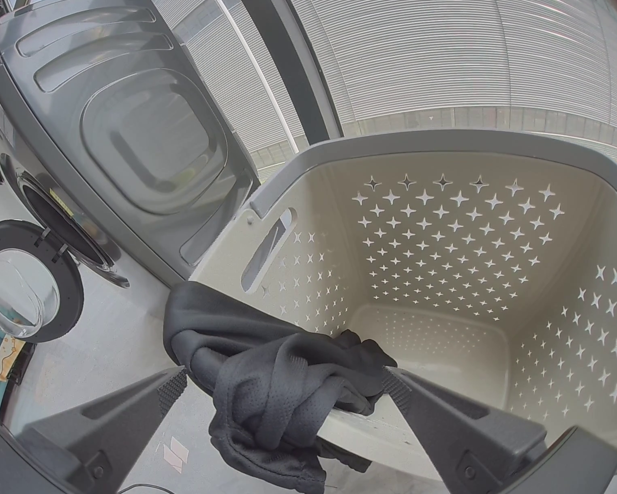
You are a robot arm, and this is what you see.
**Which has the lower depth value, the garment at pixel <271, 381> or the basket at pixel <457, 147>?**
The garment is nearer the lens.

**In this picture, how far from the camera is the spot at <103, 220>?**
8.2 inches or so.

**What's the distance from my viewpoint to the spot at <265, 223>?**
Approximately 8.4 inches.

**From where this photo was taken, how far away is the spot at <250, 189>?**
20.8 inches from the camera.

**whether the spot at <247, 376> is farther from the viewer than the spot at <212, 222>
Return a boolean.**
false

